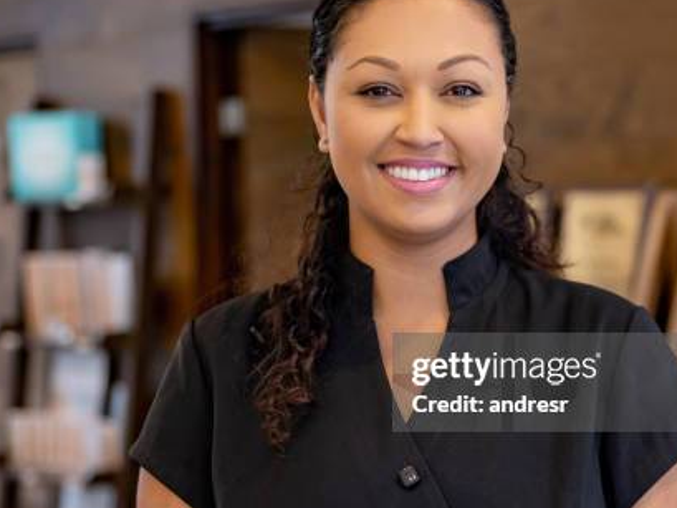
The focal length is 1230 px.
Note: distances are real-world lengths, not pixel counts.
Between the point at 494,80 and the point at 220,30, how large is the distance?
2.66 meters

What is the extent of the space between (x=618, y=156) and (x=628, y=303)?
69.5 inches

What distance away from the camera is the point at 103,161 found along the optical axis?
3809 mm

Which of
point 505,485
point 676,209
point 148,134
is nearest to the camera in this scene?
point 505,485

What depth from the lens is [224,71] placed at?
3.68 m

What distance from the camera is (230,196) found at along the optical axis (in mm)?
3688

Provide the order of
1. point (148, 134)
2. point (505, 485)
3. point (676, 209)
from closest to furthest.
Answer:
1. point (505, 485)
2. point (676, 209)
3. point (148, 134)

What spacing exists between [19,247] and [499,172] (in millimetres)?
3046

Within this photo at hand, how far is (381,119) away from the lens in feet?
3.55

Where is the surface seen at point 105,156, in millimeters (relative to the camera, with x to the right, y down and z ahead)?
(-733, -307, 3847)

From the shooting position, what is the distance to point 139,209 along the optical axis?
146 inches

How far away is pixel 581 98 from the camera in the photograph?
288 centimetres

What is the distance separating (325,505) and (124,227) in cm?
280

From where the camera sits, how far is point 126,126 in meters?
3.79

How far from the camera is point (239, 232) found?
370 centimetres

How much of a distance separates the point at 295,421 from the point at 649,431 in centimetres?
32

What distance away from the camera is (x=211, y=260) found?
3.67 metres

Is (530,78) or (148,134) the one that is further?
(148,134)

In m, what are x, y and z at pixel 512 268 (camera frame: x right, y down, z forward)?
(0.17, 0.01, 1.23)

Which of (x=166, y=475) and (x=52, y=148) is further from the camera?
(x=52, y=148)

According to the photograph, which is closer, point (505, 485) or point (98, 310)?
point (505, 485)

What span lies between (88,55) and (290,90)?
675 millimetres

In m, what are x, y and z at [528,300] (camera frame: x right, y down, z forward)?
(0.18, 0.04, 1.19)
